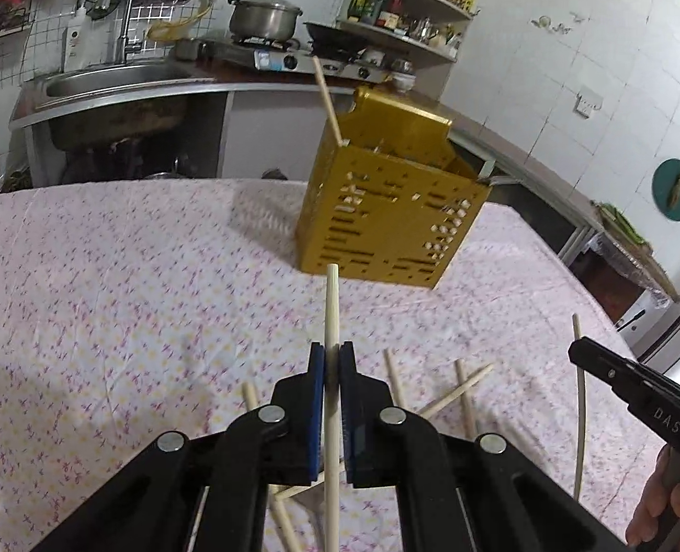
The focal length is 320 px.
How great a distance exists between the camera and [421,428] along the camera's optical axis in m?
0.07

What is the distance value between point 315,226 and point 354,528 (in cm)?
23.6

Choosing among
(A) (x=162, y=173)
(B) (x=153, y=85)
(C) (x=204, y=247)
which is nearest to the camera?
(C) (x=204, y=247)

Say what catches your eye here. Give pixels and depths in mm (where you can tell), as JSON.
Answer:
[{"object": "gold perforated utensil holder", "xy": [384, 213], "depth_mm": 274}, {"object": "pink floral cloth", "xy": [95, 307], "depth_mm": 201}, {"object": "pot", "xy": [265, 19], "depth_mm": 840}, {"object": "steel sink", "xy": [121, 82]}, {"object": "pale wooden chopstick", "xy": [331, 301]}]

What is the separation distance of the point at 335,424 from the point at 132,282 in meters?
0.21

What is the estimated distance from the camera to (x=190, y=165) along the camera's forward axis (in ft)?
3.54

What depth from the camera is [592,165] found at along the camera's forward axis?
1313 millimetres

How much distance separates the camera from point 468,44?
1487 millimetres

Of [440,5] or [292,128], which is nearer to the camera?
[292,128]

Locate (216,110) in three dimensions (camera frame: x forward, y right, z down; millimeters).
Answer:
(851, -378, -513)

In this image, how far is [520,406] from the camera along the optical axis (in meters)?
0.26

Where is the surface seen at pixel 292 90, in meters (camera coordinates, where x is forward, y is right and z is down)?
(0.927, -0.153, -0.609)

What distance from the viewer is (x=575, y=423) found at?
25.8 cm

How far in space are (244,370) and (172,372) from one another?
5.1cm

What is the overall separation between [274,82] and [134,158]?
555mm

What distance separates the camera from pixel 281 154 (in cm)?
120.8

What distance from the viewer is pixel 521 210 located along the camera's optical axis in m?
1.27

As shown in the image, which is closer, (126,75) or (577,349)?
(577,349)
